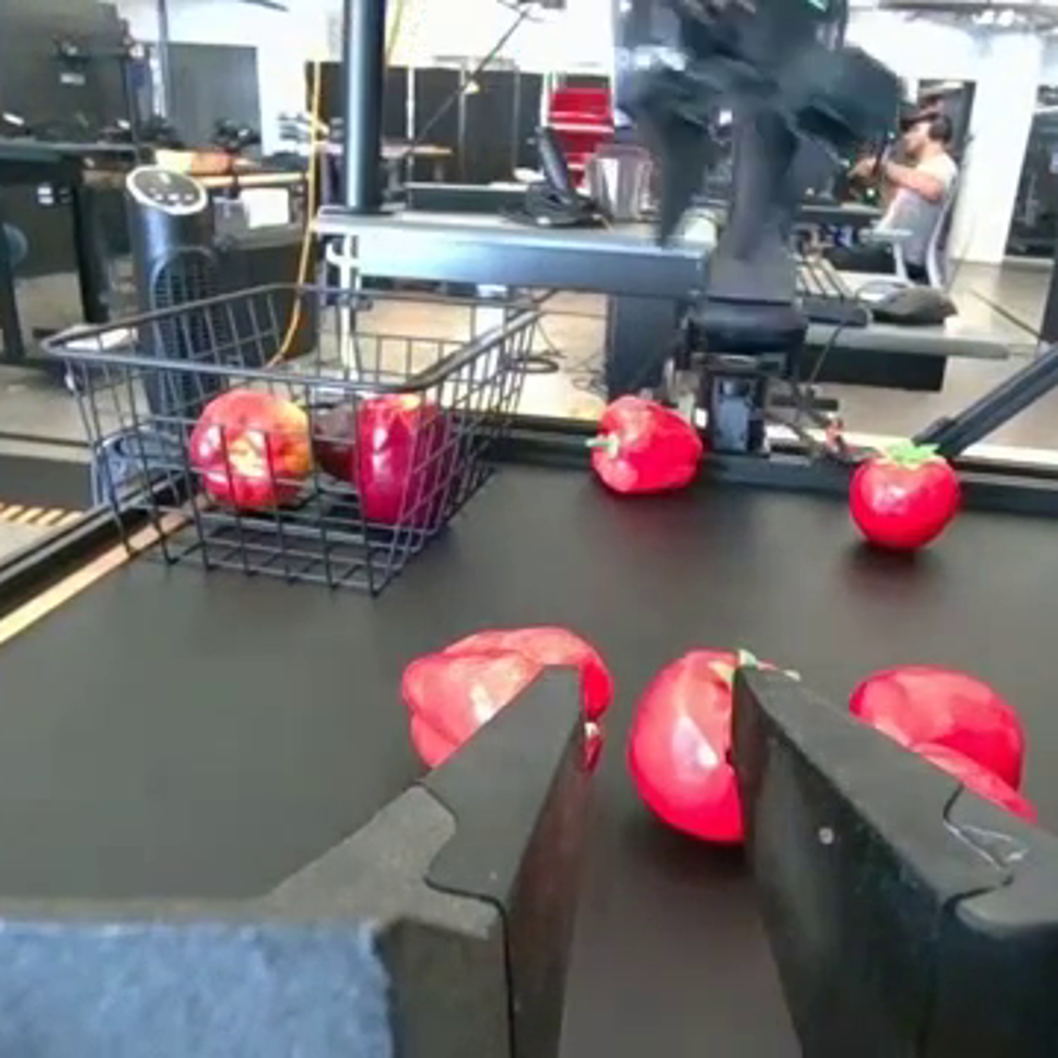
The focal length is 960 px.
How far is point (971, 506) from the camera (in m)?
0.715
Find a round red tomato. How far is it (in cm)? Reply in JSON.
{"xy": [903, 489], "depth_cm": 60.5}
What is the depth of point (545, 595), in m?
0.542
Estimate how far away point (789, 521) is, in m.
0.669
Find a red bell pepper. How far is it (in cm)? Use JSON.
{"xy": [648, 451], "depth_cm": 69.0}
